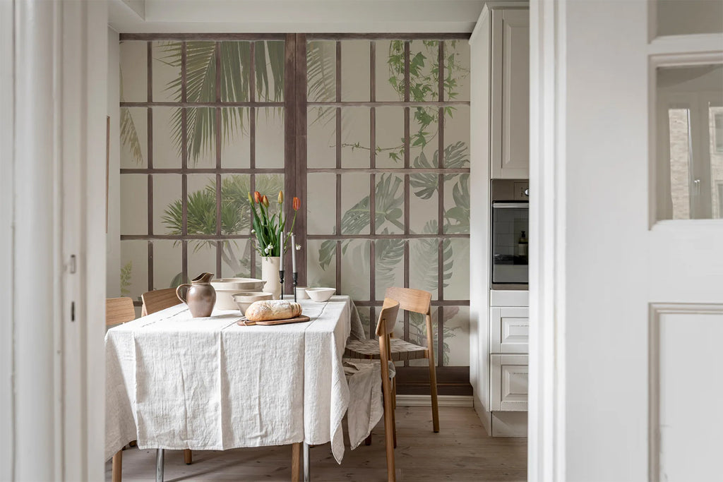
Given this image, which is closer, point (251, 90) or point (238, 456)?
point (238, 456)

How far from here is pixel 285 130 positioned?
3.43m

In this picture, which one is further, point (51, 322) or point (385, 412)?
point (385, 412)

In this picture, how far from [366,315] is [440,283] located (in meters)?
0.57

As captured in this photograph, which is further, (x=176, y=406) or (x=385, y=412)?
(x=385, y=412)

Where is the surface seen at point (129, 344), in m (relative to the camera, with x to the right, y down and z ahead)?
(-0.92, 0.41, 1.95)

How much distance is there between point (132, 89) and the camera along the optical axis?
343 cm

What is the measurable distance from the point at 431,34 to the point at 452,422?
2602 mm

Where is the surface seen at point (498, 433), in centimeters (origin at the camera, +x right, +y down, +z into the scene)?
(81, 114, 290)

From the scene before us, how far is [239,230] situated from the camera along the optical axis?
11.3 feet

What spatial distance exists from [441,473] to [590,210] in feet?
6.47

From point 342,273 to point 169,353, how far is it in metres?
1.64

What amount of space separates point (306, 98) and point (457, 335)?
1970 millimetres

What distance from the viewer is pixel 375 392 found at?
7.61ft

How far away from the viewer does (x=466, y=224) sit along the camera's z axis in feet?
11.3

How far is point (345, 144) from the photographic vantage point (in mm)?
3432

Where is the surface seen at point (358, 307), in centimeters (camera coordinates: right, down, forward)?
(-2, 47, 345)

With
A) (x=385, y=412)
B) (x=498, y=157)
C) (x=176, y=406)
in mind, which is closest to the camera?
(x=176, y=406)

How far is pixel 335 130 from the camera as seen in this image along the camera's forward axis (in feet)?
11.3

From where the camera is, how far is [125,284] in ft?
11.3

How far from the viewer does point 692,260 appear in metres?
0.82

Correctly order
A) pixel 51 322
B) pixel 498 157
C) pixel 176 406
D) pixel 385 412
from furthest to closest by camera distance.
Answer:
pixel 498 157 > pixel 385 412 > pixel 176 406 > pixel 51 322

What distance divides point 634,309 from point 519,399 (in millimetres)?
2249
